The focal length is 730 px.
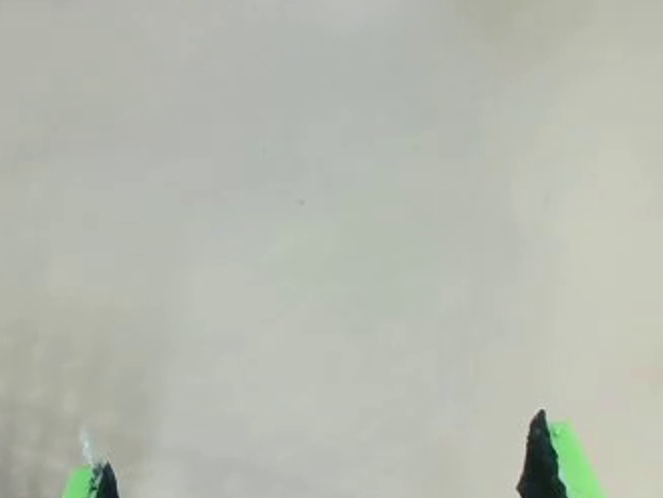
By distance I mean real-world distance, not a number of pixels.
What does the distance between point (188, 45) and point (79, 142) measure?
6.1 cm

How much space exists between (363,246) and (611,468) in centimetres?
14.4

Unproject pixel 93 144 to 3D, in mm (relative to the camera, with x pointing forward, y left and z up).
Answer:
(291, 98, 45)

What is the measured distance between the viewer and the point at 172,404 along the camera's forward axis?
0.291 meters

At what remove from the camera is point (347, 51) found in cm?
29.1

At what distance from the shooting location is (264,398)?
0.955 ft

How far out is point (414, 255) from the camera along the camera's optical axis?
0.291 meters

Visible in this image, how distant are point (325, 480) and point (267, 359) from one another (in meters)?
0.056

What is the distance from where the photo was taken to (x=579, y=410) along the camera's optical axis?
29.1 cm

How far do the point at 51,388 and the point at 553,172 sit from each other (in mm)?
228

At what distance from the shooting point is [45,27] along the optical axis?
291mm

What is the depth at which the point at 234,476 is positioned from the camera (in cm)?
29.1

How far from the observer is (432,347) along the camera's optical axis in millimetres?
291

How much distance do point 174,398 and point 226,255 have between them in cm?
6.3

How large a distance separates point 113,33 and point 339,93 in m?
0.098

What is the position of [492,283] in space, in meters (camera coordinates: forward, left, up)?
(0.291, -0.065, -0.013)

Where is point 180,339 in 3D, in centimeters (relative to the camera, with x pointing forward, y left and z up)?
(29.1, 6.1, -3.7)

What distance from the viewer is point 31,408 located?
0.292 meters
